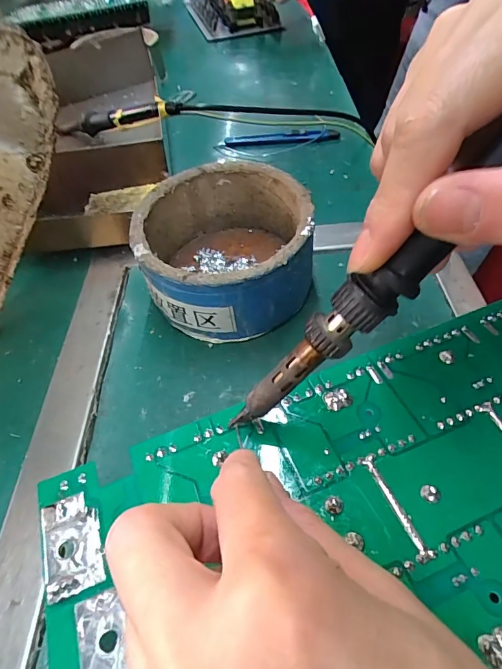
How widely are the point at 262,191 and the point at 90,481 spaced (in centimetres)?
23.5

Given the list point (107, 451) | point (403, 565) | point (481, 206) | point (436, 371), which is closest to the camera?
point (481, 206)

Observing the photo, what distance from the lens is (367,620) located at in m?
0.084

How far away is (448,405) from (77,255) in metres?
0.307

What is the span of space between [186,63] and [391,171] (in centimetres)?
64.9

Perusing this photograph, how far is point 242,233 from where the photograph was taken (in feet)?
1.172

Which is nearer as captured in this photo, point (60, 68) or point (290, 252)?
point (290, 252)

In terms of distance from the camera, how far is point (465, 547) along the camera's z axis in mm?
155

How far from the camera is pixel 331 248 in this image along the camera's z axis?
34.3 centimetres

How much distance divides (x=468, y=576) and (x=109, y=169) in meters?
0.359

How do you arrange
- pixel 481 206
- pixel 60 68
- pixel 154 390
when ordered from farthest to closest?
pixel 60 68 → pixel 154 390 → pixel 481 206

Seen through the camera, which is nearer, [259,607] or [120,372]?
[259,607]

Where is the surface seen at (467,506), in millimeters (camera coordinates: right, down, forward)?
(84, 67, 163)

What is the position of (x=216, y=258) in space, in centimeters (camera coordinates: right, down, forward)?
(-2.8, -6.1, 33.7)

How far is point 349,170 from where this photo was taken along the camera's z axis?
0.420 metres

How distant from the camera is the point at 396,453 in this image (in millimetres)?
179

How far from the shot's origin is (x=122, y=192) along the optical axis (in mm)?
362

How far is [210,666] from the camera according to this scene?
0.079 metres

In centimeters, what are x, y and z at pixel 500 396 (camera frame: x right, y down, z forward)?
(11.4, 2.8, 19.2)

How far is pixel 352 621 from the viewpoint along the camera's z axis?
0.082 metres

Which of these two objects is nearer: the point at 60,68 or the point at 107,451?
the point at 107,451

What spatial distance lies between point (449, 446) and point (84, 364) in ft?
0.731

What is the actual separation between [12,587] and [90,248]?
25.0 centimetres
